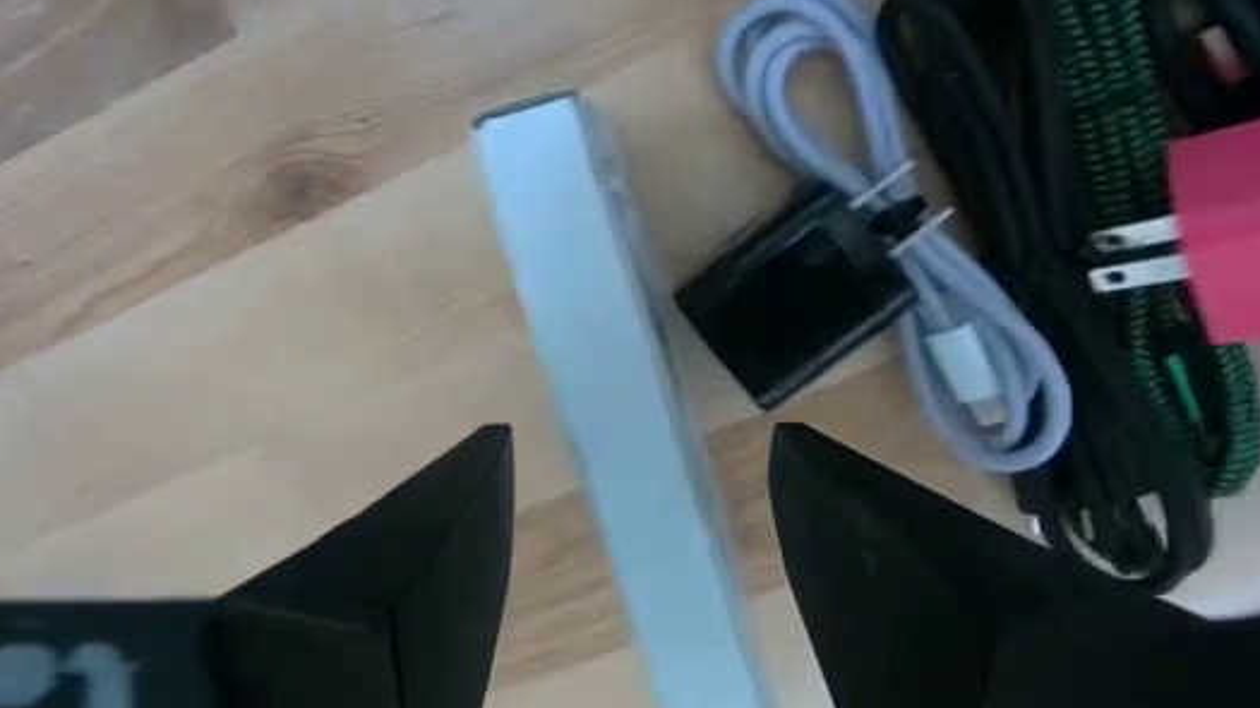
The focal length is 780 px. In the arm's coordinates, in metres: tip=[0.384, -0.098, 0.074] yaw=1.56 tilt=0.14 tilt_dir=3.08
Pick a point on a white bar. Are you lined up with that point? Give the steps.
White bar: pixel (570, 231)
Where the gripper would land: (650, 460)
Gap right in the image ≈ -0.011 m
Gap up in the image ≈ 0.032 m
Image right, in the arm's axes = (cos(yaw), sin(yaw)) = (cos(1.56), sin(1.56)) = (0.011, 1.000)
Image up, in the arm's axes = (-sin(yaw), cos(yaw)) = (-1.000, 0.011)
Move = gap right × image right + gap up × image up = -0.011 × (0.011, 1.000) + 0.032 × (-1.000, 0.011) = (-0.032, -0.011) m
New position = tip + move = (0.384, -0.098) + (-0.032, -0.011) = (0.352, -0.109) m
Length of the move = √((-0.032)² + (-0.011)²) = 0.034 m
Lined up (within 0.02 m)? 0.034 ≥ 0.02, so no
